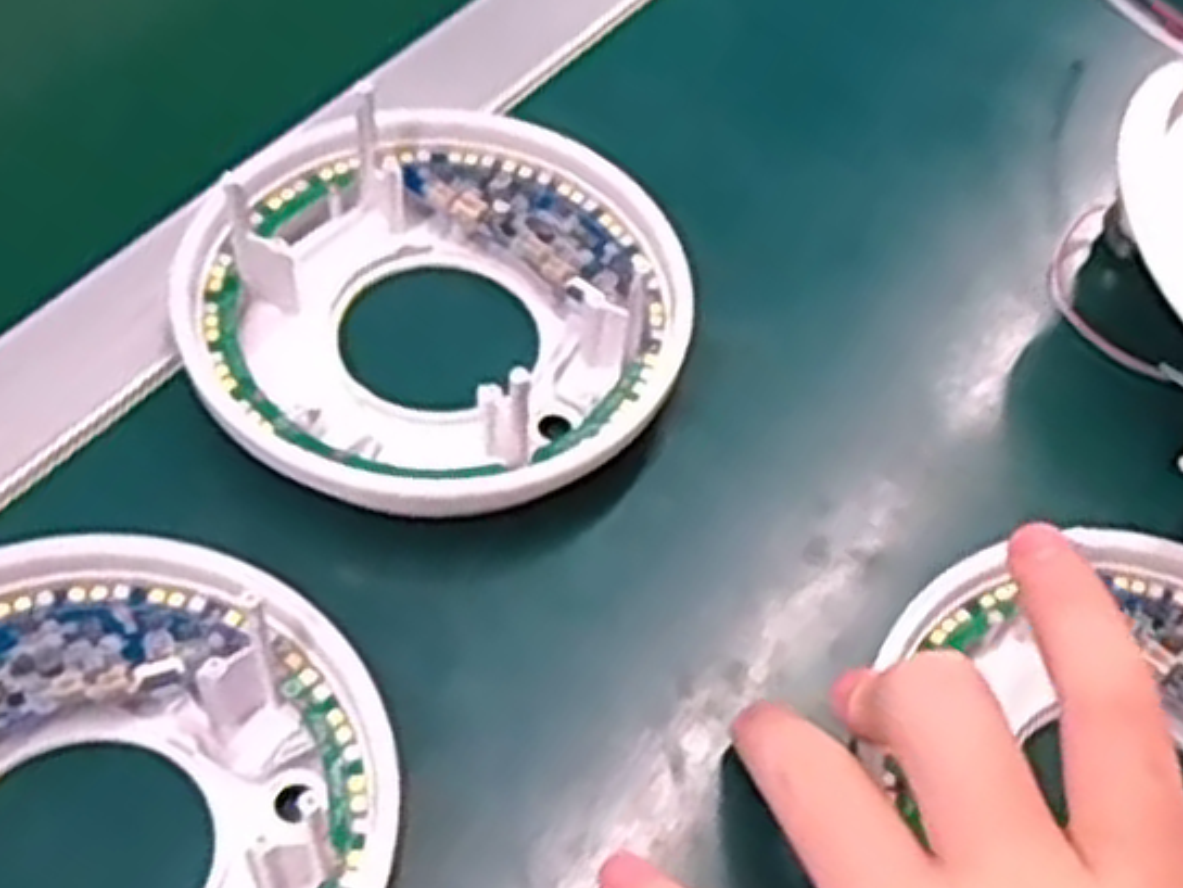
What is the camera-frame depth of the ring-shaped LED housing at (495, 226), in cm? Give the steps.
Edges: (167, 304), (693, 304)
True span across the line of sight ≈ 14.1 cm
Apparent span = 693 − 167 = 526 px
Focal length ≈ 1510 px
Depth = focal length × true span ÷ apparent span = 1510 × 14.1 ÷ 526 = 40.5 cm
